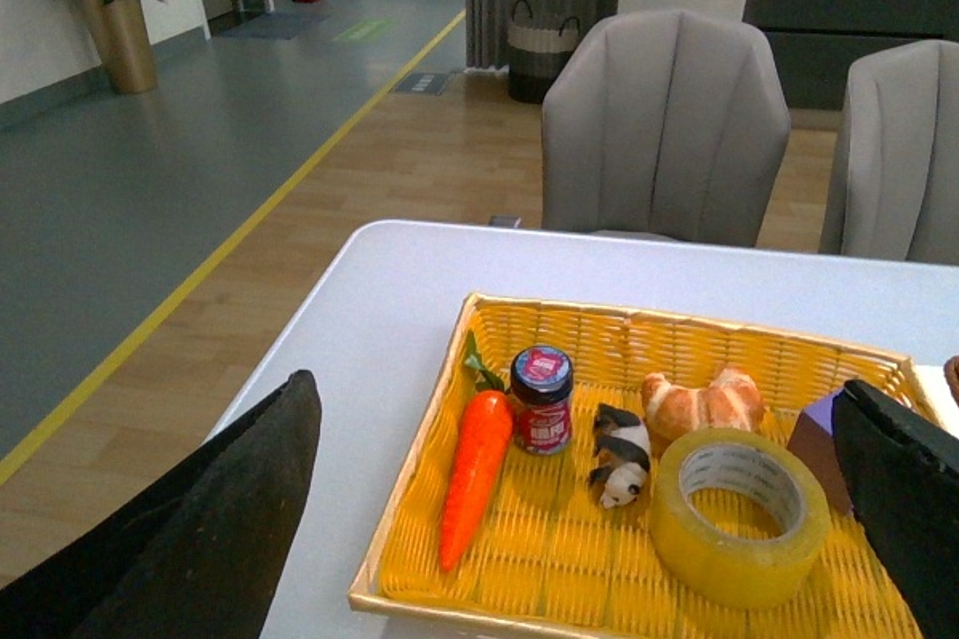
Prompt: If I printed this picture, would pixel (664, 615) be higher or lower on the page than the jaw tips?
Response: lower

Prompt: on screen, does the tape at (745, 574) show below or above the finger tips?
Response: below

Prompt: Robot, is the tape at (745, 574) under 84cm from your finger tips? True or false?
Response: true

